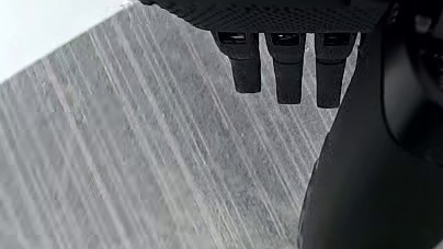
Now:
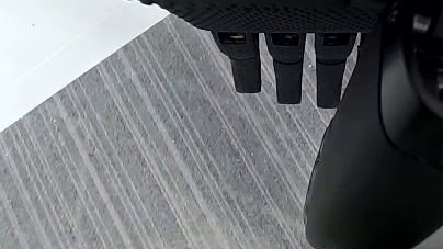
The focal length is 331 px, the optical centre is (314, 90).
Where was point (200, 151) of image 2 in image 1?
[189, 128]
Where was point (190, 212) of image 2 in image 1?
[176, 187]
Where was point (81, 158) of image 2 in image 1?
[69, 125]
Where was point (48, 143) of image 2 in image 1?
[36, 106]
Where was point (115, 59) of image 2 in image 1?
[108, 26]
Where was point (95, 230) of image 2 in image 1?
[81, 198]
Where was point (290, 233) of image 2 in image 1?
[274, 214]
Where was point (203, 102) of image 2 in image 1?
[196, 78]
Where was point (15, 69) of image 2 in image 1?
[4, 30]
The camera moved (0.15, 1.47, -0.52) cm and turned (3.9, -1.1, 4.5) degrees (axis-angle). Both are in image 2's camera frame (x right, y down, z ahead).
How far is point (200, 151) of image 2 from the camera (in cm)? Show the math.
Same point in image 1: (189, 128)
Lens distortion: small
Corrected for the turn = (189, 128) rotated by (-3.9, 1.1, -4.5) degrees = (199, 160)
Shift in y = 160 - 151 = 9 px, too small to triangulate
Depth ≈ 58.4 cm
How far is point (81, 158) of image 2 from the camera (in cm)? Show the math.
Same point in image 1: (69, 125)
Lens distortion: small
Corrected for the turn = (69, 125) rotated by (-3.9, 1.1, -4.5) degrees = (80, 166)
Shift in y = 166 - 158 = 8 px, too small to triangulate
Depth ≈ 61.7 cm
